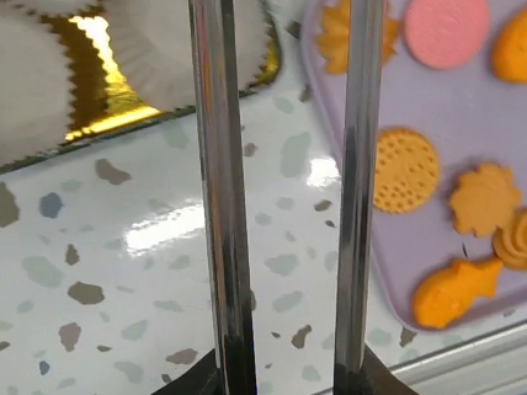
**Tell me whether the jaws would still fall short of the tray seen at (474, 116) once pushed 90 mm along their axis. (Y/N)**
Y

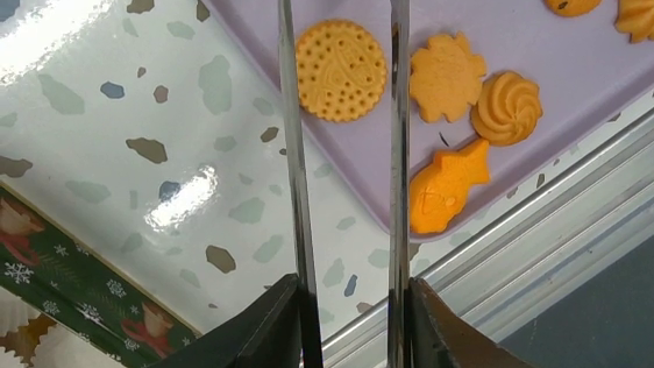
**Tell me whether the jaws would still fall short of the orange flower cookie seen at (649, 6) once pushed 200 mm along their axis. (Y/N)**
N

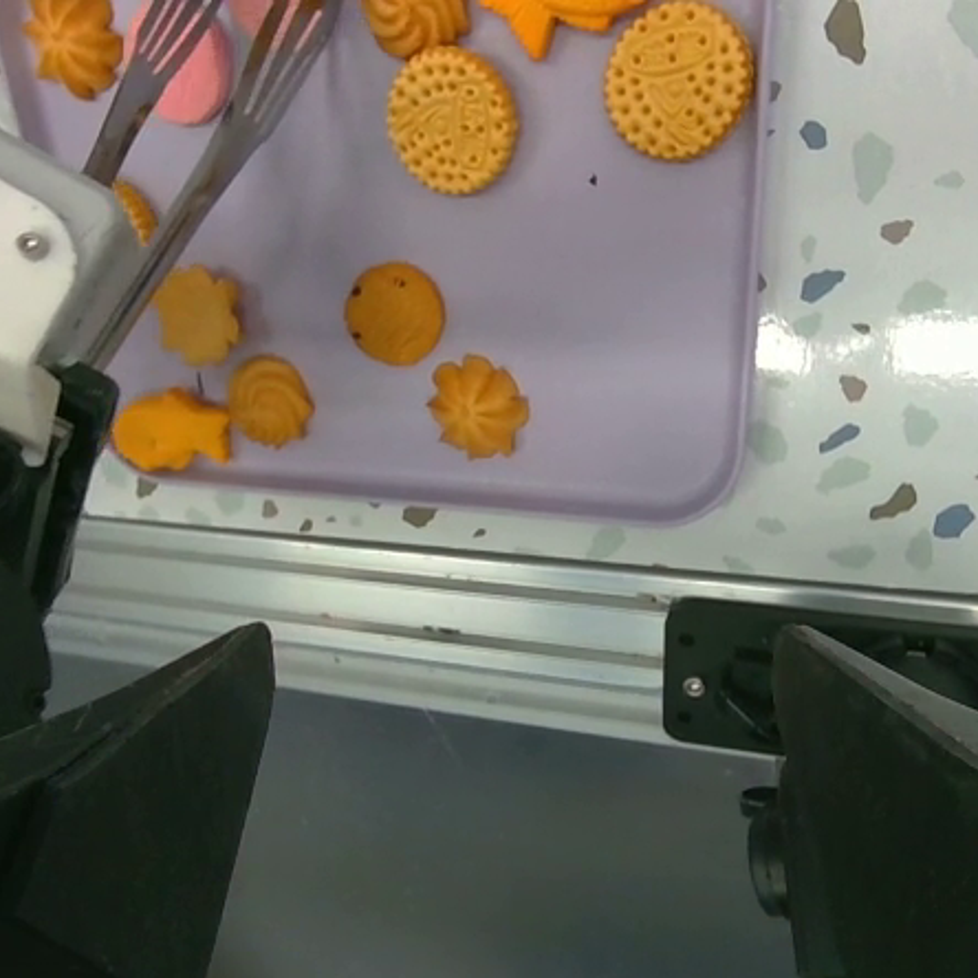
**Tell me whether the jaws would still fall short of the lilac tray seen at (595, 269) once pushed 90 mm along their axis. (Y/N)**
Y

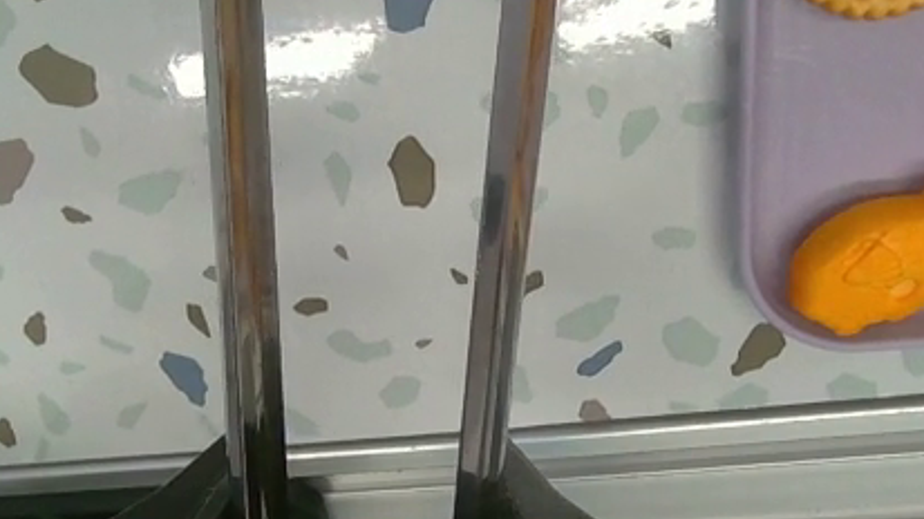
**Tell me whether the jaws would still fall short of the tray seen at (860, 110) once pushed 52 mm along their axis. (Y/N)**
Y

